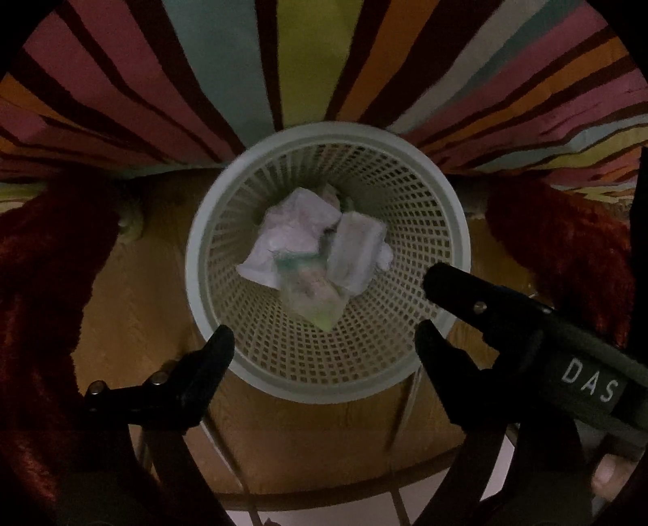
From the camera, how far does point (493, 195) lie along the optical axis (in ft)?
1.02

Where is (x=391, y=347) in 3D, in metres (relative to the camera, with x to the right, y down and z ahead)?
(0.073, 0.092, 0.255)

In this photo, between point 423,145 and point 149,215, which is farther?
point 149,215

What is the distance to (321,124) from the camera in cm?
15.4

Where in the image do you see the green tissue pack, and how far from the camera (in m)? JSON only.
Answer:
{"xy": [312, 291], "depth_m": 0.297}

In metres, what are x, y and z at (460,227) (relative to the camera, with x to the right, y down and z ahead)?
(0.124, -0.033, 0.202)

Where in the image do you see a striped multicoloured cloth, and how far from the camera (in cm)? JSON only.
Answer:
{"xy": [283, 60], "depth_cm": 8.1}

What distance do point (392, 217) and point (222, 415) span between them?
53.1 cm

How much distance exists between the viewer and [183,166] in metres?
0.23

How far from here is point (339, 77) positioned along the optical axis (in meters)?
0.10

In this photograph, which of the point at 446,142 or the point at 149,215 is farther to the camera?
the point at 149,215

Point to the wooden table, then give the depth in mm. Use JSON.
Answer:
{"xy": [324, 445], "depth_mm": 521}

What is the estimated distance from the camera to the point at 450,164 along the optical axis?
26.7 centimetres

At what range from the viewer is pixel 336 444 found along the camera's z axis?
528 millimetres

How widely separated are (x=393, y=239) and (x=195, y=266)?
0.24 meters

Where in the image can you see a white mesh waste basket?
(210, 226)

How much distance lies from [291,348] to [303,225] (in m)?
0.14

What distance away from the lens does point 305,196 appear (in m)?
0.28

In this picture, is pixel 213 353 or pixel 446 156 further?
pixel 446 156

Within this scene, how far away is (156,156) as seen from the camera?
172 mm

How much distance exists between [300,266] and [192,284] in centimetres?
13.5
